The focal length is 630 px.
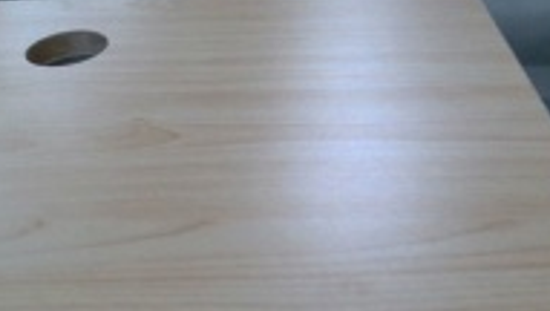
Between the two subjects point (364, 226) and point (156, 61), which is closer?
point (364, 226)

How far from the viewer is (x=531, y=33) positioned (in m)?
1.907

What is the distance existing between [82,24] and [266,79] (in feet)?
0.479

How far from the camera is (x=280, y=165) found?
0.270 meters

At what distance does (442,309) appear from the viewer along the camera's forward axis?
20.1 centimetres

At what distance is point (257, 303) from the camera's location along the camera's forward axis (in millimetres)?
204

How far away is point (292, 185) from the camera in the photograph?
10.15 inches

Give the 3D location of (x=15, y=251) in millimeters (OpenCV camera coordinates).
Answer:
(-98, 36, 228)

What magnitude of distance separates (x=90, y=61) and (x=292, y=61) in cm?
11.5

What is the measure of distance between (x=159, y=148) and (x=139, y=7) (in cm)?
17.0

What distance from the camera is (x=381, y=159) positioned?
0.891 feet

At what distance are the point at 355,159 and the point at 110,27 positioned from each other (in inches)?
7.99

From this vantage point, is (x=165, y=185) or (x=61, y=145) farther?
(x=61, y=145)

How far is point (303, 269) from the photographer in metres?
0.217

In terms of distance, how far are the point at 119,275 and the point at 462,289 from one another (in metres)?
0.117

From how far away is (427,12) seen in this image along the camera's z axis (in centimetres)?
39.5

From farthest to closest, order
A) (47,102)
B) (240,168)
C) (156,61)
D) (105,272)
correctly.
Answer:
(156,61) → (47,102) → (240,168) → (105,272)

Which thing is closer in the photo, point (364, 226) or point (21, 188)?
point (364, 226)

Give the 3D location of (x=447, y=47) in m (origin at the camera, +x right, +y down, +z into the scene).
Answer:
(0.092, -0.057, 0.355)

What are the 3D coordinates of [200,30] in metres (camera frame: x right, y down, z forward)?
(-0.046, -0.075, 0.388)

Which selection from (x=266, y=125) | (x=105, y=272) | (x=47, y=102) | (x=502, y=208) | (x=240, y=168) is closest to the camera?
(x=105, y=272)

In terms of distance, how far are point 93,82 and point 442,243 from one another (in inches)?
8.10

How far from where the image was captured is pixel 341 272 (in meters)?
0.216
